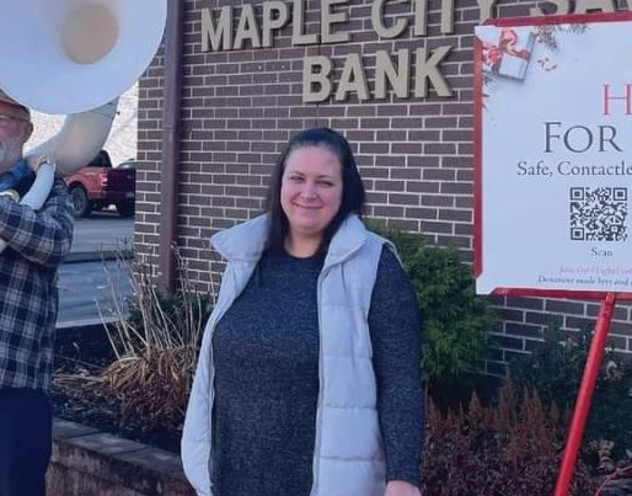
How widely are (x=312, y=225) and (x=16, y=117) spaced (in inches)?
57.1

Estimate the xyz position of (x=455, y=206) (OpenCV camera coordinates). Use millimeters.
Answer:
(766, -230, 6426)

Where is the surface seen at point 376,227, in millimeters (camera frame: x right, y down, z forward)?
(292, -101, 5625)

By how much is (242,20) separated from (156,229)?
1612 mm

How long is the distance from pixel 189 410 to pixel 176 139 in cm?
517

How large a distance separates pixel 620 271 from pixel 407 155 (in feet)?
11.5

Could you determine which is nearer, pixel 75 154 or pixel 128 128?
pixel 75 154

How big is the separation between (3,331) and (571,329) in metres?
3.24

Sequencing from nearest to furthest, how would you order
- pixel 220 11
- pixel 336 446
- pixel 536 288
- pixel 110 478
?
pixel 336 446 → pixel 536 288 → pixel 110 478 → pixel 220 11

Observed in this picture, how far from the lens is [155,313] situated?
6.60 m

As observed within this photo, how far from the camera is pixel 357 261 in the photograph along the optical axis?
270cm

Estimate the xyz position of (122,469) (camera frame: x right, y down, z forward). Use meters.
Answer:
(-0.73, 0.83, 4.48)

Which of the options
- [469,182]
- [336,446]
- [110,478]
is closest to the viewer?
[336,446]

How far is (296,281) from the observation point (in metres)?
2.77

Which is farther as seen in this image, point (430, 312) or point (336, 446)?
point (430, 312)

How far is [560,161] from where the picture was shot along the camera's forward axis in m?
3.29

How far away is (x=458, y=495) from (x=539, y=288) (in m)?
1.15

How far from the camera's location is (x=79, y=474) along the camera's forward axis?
15.4 ft

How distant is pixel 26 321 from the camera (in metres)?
3.75

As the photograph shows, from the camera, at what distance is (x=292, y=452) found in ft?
8.91

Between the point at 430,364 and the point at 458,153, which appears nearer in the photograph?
the point at 430,364

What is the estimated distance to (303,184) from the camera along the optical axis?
9.04 ft

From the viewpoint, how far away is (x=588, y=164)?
325cm
